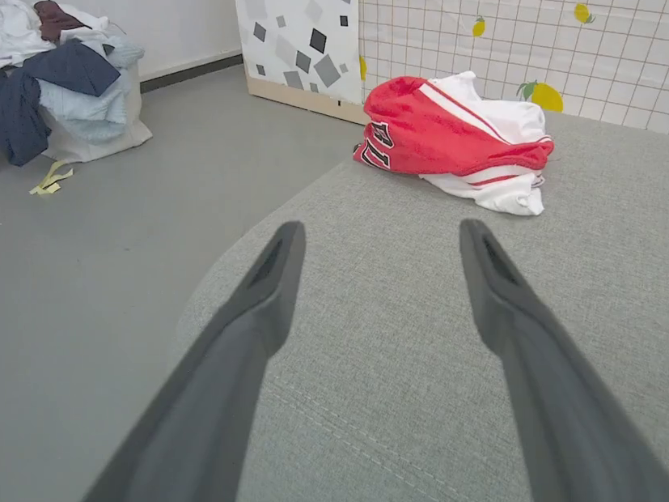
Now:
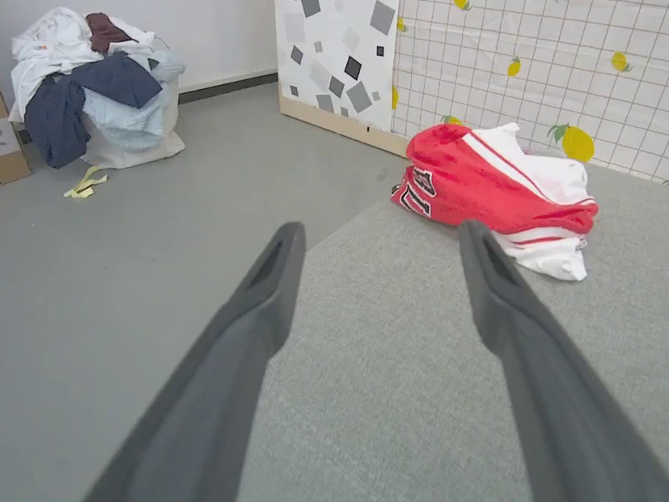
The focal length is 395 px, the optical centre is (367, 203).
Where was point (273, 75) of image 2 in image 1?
[239, 56]
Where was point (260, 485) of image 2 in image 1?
hidden
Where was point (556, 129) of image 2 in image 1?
[524, 87]
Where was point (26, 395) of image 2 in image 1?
[5, 391]
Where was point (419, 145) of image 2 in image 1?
[376, 99]
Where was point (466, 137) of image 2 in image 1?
[422, 87]
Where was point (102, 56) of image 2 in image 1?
[54, 45]
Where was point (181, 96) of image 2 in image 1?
[144, 83]
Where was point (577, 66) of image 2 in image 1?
[541, 21]
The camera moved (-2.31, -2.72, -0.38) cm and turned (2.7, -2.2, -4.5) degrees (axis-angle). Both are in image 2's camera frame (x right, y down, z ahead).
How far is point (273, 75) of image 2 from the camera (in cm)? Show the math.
Same point in image 1: (239, 56)
Lens distortion: small
Corrected for the turn = (239, 56) rotated by (-2.7, 2.2, 4.5) degrees = (268, 70)
Disparity in x = 268 - 273 = -5 px, too small to triangulate
Depth by eye ~ 201.9 cm
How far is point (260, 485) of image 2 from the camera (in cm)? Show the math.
Same point in image 1: hidden, so can't triangulate
Depth by eye ~ 21.5 cm
